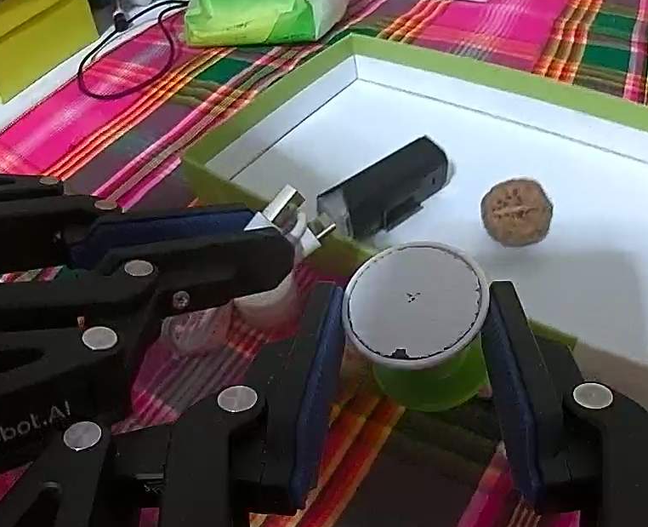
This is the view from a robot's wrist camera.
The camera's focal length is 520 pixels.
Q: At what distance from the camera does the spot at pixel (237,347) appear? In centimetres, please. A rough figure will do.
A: 22
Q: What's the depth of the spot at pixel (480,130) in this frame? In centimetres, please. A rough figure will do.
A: 28
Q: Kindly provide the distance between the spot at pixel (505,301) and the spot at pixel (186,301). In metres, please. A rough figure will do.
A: 0.07
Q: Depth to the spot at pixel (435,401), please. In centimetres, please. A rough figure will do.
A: 13
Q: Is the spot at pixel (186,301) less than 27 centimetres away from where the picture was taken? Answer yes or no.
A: Yes.
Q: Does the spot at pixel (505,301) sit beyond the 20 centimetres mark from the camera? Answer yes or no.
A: No.
